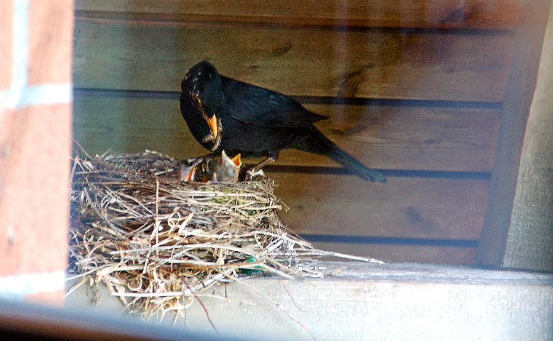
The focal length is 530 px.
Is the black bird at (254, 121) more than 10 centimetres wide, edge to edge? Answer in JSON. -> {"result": false}
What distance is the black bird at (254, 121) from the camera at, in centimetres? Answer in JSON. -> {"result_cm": 55.0}
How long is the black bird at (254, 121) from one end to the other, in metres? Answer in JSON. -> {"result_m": 0.230}
